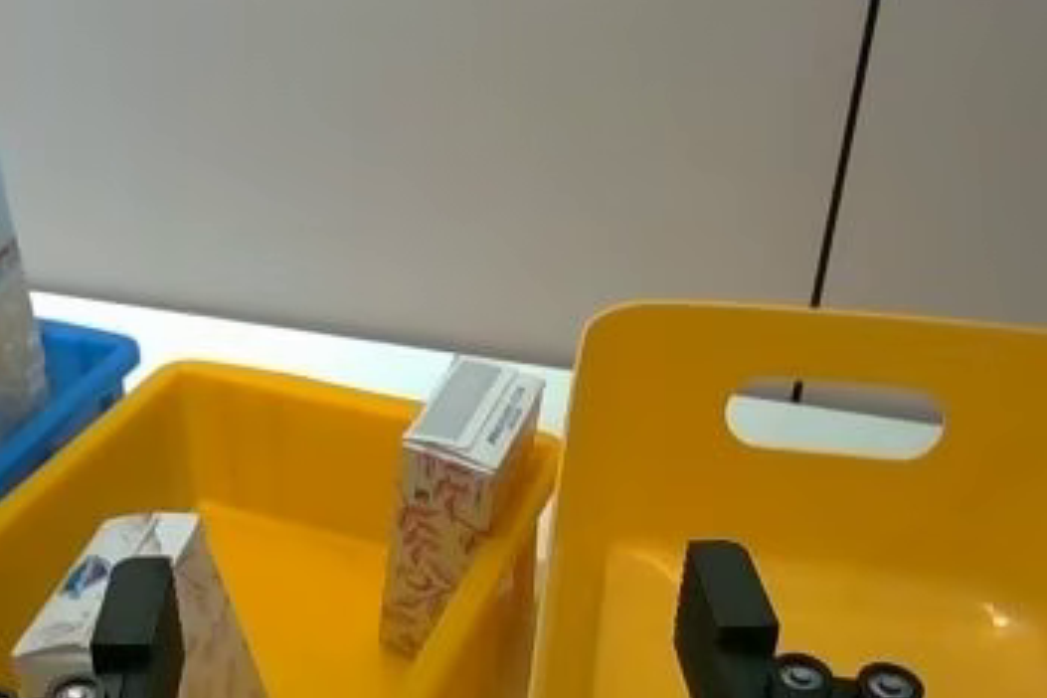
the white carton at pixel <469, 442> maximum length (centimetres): 10
